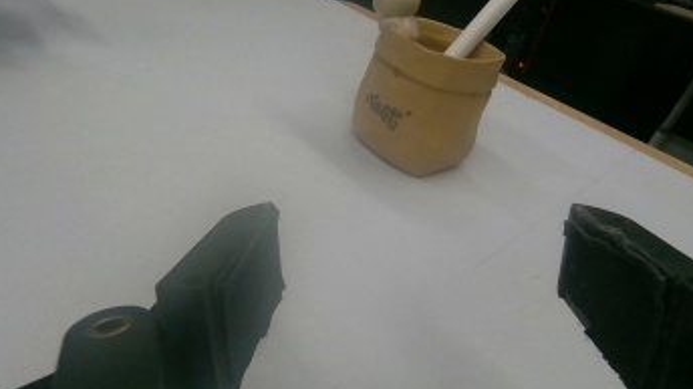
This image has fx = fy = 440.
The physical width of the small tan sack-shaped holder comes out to 7.6cm.
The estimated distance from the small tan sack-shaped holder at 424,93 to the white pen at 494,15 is 6.1cm.
